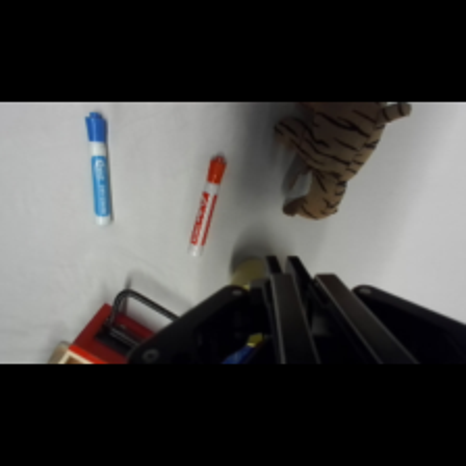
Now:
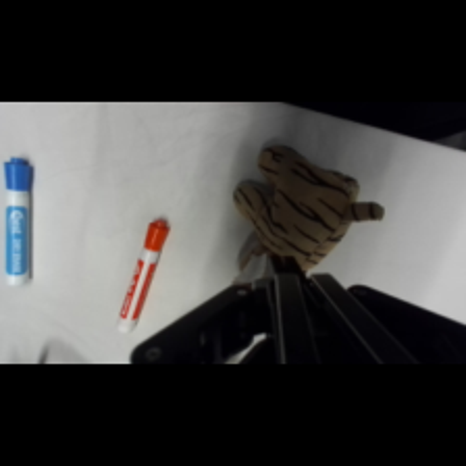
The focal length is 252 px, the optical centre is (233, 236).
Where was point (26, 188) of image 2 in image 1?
[102, 139]
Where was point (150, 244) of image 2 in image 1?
[212, 178]
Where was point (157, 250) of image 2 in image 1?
[217, 183]
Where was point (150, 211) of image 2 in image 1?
[208, 149]
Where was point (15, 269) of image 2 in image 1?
[102, 211]
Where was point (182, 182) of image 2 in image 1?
[233, 120]
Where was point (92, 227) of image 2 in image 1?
[160, 169]
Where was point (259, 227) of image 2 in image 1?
[302, 150]
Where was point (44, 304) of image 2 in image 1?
[125, 241]
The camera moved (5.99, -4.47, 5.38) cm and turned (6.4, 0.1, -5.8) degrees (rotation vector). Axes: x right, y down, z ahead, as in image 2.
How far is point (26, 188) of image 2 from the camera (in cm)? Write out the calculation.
In image 1: (102, 139)
Lens distortion: small
Without the rotation = (102, 139) rotated by (-6.4, -0.1, 5.8) degrees = (115, 158)
Disparity in x = 115 - 26 = 89 px
Pixels from centre = 115 - 233 = -118 px
Depth = (focal length * move right - pixels from centre * move ahead) / disparity = (252 * 5.99 - (-118) * 5.38) / 89 = (1509.48 - (-634.84)) / 89 = 2144.32 / 89 = 24.1 cm
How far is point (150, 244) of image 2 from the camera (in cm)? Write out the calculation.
In image 1: (212, 178)
Lens distortion: small
Without the rotation = (212, 178) rotated by (-6.4, -0.1, 5.8) degrees = (216, 205)
Disparity in x = 216 - 150 = 66 px
Pixels from centre = 216 - 233 = -17 px
Depth = (focal length * move right - pixels from centre * move ahead) / disparity = (252 * 5.99 - (-17) * 5.38) / 66 = (1509.48 - (-91.46)) / 66 = 1600.94 / 66 = 24.3 cm
